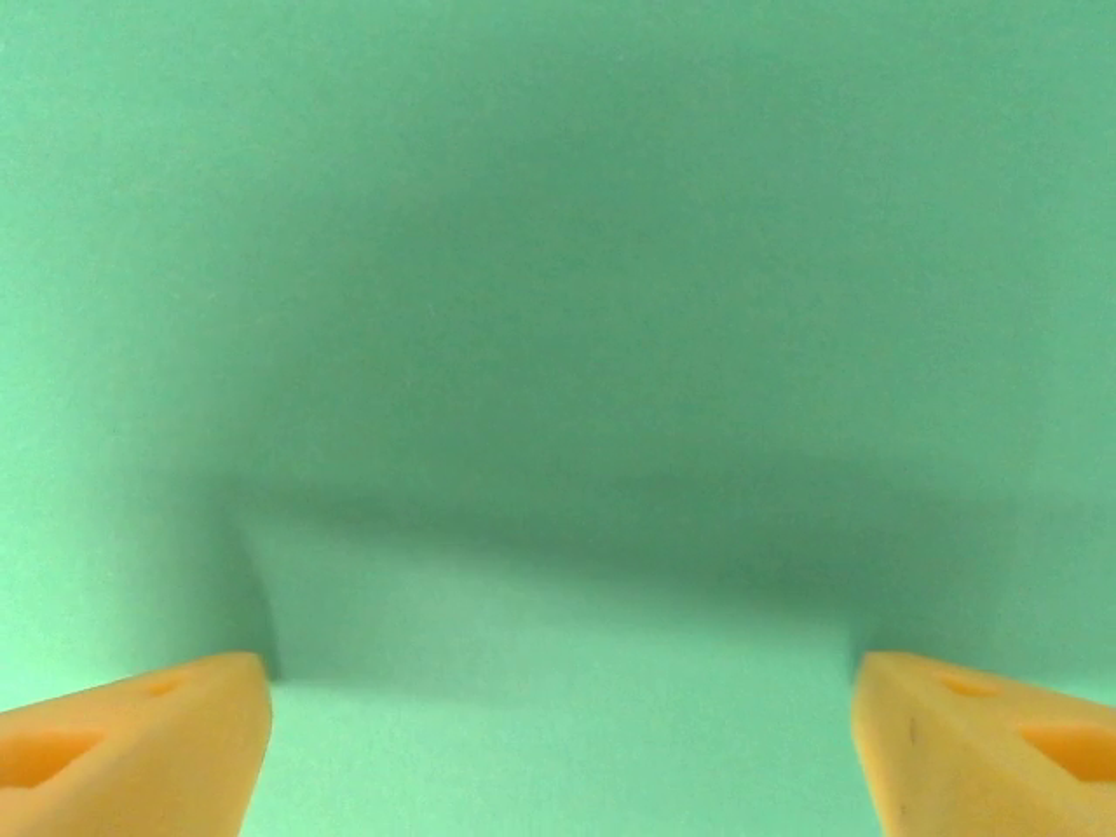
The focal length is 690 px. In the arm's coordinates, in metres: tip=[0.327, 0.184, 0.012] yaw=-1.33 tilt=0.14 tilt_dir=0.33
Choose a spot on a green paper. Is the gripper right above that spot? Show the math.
Green paper: at (558, 262)
Spot straight below the gripper: (563, 663)
Offset right in the picture ≈ 0.000 m
Offset up in the picture ≈ 0.056 m
Picture right, in the arm's axes = (cos(yaw), sin(yaw)) = (cos(-1.33), sin(-1.33)) = (0.238, -0.971)
Picture up, in the arm's axes = (-sin(yaw), cos(yaw)) = (0.971, 0.238)
Move = offset right × picture right + offset up × picture up = 0.000 × (0.238, -0.971) + 0.056 × (0.971, 0.238) = (0.054, 0.013) m
New position = tip + move = (0.327, 0.184) + (0.054, 0.013) = (0.381, 0.197) m
Length of the move = √(0.054² + 0.013²) = 0.056 m
Lined up (within 0.02 m)? 0.056 ≥ 0.02, so no
